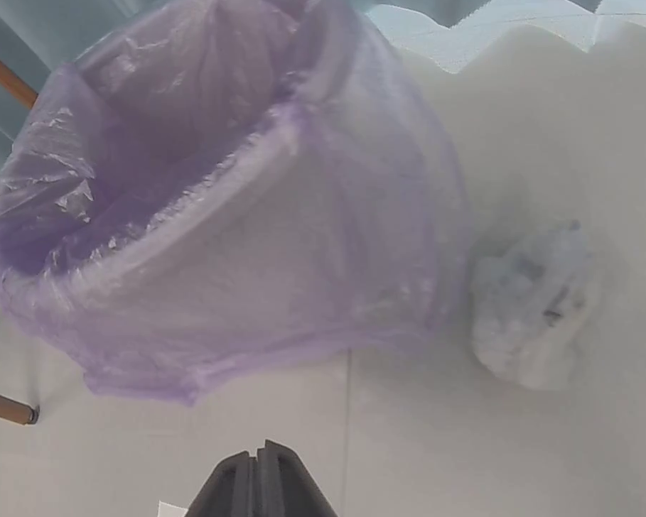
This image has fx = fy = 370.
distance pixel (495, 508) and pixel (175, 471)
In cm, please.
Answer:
27.1
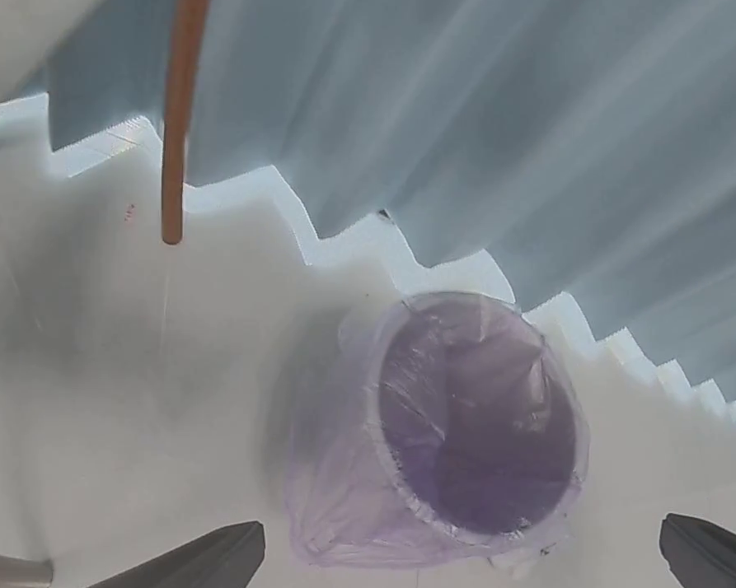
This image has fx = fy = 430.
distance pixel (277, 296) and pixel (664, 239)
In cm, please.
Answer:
62.8
